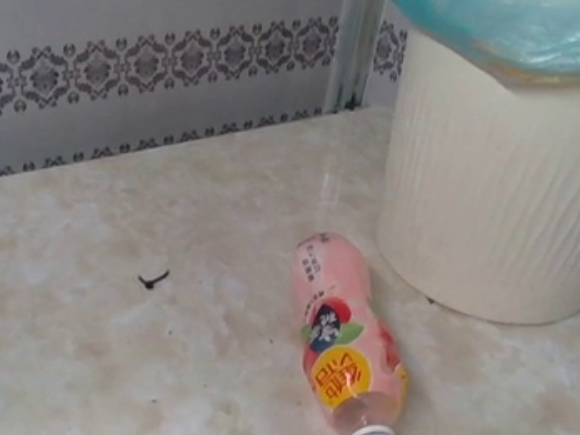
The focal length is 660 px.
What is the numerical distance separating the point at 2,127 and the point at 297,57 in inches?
15.37

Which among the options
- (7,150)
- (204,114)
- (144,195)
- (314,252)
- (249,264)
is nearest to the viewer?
(314,252)

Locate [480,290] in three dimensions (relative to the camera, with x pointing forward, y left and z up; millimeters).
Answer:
(563, -163, -63)

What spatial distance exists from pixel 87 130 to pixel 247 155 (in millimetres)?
194

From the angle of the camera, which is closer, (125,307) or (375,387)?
(375,387)

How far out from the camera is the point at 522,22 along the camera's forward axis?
0.43 m

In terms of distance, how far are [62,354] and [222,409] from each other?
13.2 centimetres

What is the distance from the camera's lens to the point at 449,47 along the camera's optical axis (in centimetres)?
47.8

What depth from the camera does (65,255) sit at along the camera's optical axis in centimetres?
58.5

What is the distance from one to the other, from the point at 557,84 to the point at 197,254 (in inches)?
13.21

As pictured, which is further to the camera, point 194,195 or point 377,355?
point 194,195

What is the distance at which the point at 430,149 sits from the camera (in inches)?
21.03

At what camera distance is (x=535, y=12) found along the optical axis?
16.54 inches

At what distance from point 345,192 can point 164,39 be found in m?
0.28

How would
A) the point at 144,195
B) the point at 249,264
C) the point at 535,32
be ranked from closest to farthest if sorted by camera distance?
the point at 535,32, the point at 249,264, the point at 144,195

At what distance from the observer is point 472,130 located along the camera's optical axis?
494 mm

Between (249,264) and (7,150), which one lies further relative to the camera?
(7,150)

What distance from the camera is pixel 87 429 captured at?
440 mm

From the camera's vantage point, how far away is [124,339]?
1.681 feet

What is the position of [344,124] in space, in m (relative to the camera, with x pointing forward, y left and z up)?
(0.865, -0.070, 0.120)

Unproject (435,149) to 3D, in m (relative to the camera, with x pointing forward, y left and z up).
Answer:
(0.530, -0.116, 0.054)

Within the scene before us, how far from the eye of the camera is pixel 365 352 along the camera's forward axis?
17.55 inches

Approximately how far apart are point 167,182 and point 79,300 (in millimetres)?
199
